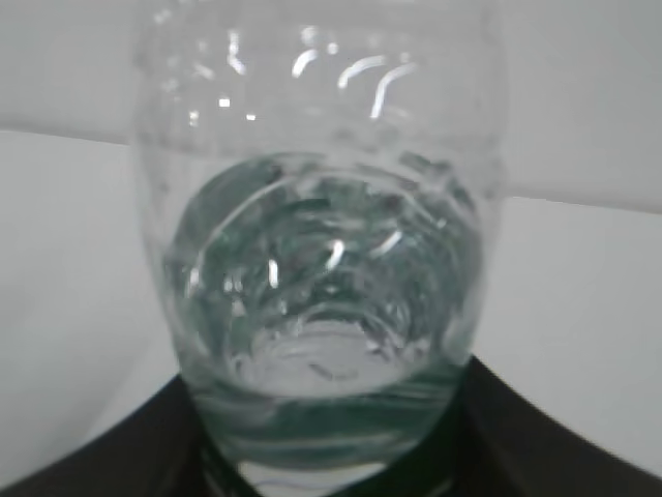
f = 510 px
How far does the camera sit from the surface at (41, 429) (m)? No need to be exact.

0.31

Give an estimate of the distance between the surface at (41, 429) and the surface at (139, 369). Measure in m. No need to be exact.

0.06

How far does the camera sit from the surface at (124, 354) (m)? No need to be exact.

0.36

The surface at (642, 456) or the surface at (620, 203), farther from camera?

surface at (620, 203)

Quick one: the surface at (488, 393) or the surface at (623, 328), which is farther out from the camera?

surface at (623, 328)

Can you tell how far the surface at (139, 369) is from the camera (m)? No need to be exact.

0.35

